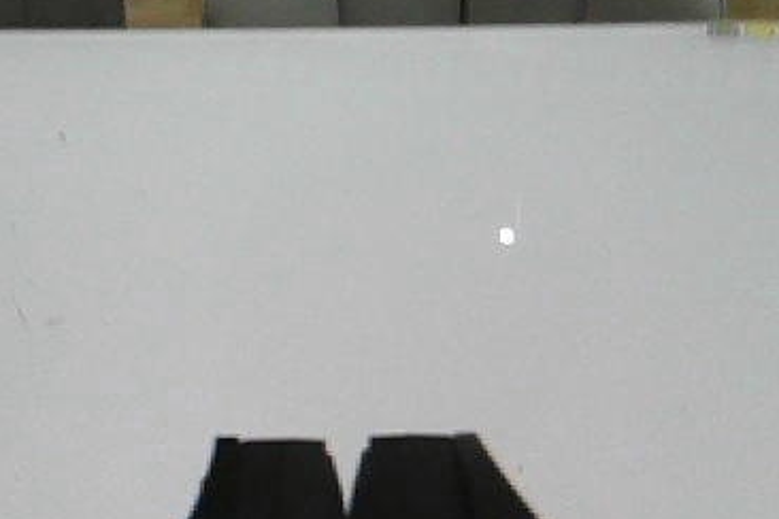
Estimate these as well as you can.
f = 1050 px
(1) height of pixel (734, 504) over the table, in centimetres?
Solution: 0.0 cm
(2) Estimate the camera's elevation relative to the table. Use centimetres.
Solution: 39.2 cm
